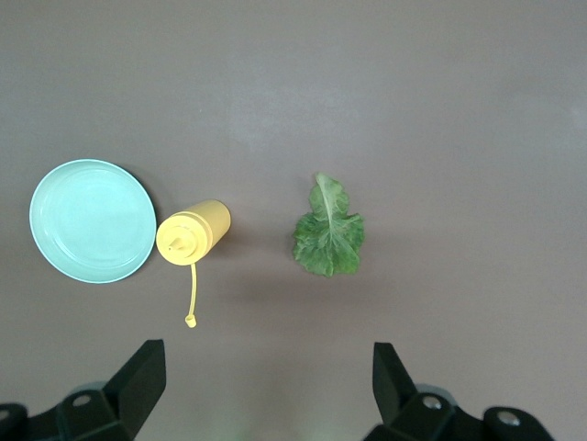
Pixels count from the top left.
The estimated width of the mint-green plate at 93,213 is 19.6 cm.
The green lettuce leaf at 328,236 is roughly 10.7 cm across.
The straight-line distance between the green lettuce leaf at 328,236 and the yellow squeeze bottle at 188,233 is 23.7 cm.
From the lens, the mint-green plate at 93,213 is about 57.1 cm away.
